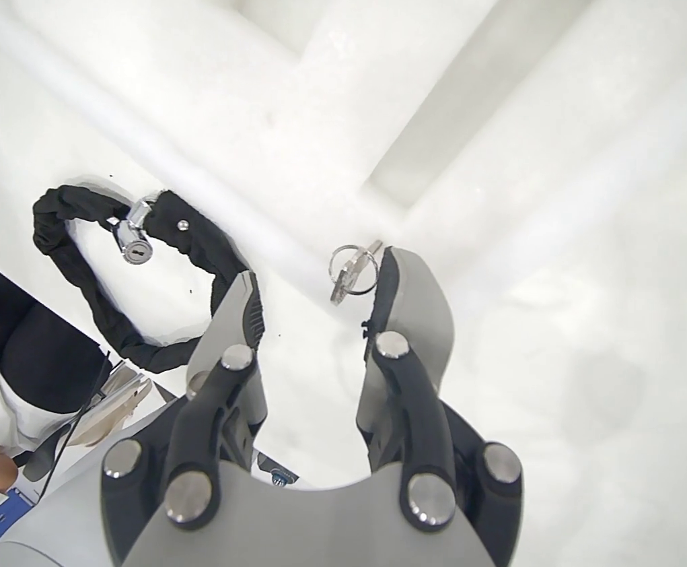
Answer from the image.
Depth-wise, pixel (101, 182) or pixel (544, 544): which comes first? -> Pixel (101, 182).
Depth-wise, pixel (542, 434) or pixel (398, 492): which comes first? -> Pixel (398, 492).
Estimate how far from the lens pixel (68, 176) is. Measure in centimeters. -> 23.5 centimeters.
